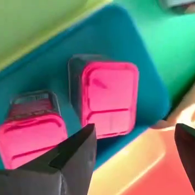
Can you tell me the distance from the gripper's fingers to the blue bin at (125, 33)?
0.108 metres.

